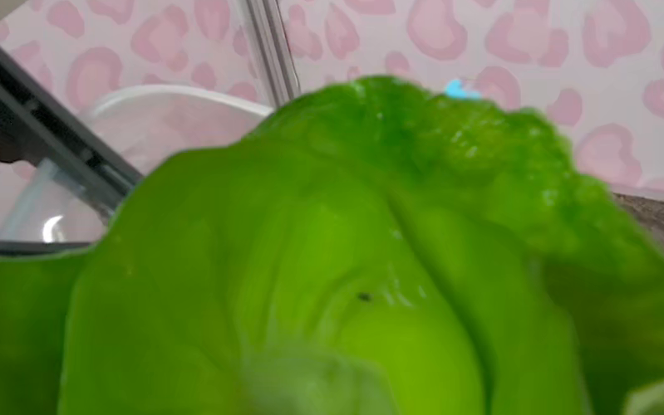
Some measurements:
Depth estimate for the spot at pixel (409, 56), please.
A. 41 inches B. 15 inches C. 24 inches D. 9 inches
C.
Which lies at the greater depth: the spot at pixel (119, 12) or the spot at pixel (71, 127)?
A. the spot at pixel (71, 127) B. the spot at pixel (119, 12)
B.
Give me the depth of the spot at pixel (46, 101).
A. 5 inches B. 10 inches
A.
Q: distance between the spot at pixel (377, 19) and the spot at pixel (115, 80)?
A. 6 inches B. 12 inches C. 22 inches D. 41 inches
B.
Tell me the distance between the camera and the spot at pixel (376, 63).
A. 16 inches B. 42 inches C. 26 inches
C.
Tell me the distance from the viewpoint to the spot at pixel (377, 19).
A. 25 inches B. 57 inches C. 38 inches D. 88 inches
A.
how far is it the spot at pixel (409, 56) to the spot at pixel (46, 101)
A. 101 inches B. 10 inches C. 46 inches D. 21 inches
D.
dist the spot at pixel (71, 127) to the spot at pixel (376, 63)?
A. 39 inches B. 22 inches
B.
